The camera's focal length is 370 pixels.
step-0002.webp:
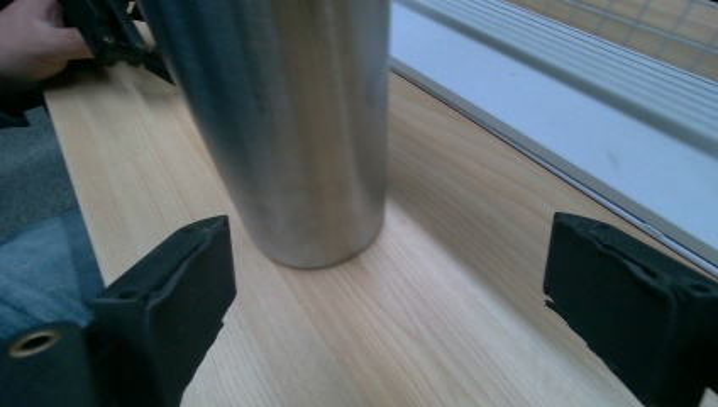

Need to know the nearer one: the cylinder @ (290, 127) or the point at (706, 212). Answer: the cylinder @ (290, 127)
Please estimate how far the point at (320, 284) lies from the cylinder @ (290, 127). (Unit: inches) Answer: 3.9 inches
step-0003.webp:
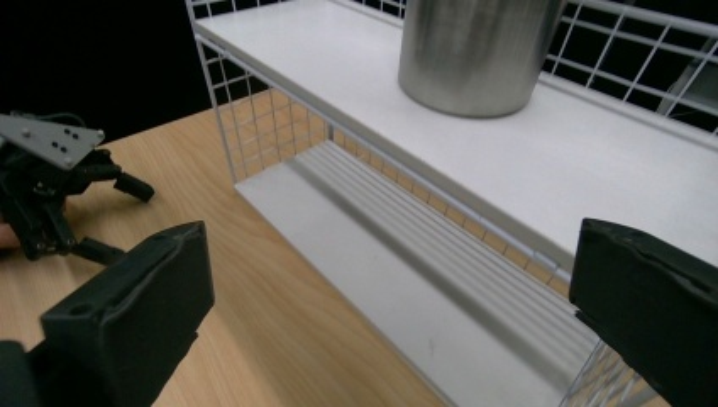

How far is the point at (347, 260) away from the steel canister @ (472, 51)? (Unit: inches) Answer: 9.3 inches
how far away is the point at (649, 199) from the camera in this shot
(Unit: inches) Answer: 6.8 inches
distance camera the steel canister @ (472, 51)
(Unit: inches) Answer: 7.6 inches
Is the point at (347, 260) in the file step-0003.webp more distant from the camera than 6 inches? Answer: yes
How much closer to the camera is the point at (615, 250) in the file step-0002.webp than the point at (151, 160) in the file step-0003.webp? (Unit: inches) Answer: 16.9 inches
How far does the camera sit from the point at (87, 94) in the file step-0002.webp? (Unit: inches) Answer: 12.6 inches
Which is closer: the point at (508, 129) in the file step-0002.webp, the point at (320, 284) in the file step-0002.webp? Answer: the point at (320, 284) in the file step-0002.webp
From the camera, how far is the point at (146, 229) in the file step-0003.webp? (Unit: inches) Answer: 16.2 inches
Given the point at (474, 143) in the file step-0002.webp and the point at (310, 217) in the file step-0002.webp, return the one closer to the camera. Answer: the point at (310, 217) in the file step-0002.webp
